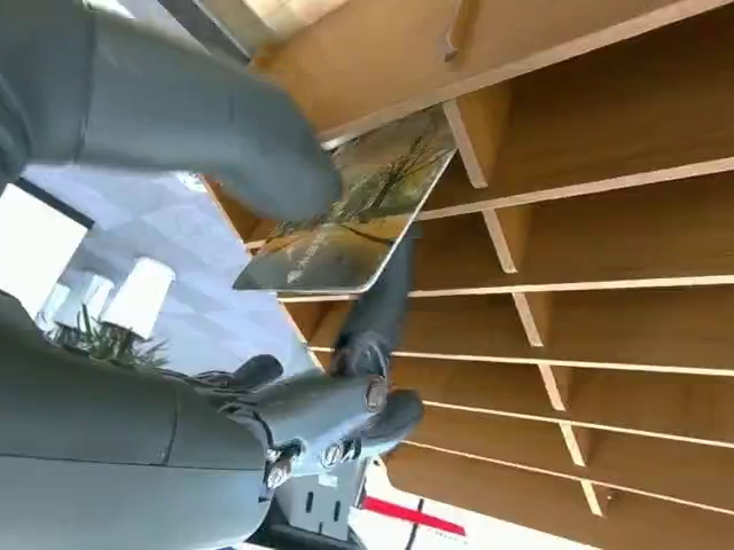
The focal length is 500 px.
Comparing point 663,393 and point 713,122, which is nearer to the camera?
point 713,122

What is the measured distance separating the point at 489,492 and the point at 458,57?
0.521ft

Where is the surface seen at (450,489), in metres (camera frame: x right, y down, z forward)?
(0.033, 0.087, 0.204)

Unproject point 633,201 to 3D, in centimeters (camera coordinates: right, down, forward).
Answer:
(6.2, -1.7, 12.2)

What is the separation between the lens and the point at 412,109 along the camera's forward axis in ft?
0.368

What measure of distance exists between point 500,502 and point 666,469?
0.211 feet

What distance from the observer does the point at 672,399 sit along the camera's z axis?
0.135 meters

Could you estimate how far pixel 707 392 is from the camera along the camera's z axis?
0.132 m

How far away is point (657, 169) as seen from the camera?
9.5 centimetres

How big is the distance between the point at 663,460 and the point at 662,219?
7.6cm

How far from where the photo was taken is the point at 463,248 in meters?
0.144

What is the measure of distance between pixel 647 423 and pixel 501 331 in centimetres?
4.2

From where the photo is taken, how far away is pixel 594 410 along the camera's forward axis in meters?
0.143

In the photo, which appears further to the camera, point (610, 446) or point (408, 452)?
point (408, 452)

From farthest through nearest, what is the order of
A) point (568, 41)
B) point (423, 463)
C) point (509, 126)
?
point (423, 463), point (509, 126), point (568, 41)

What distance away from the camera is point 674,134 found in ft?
0.322

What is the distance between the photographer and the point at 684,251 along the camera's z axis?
107 millimetres
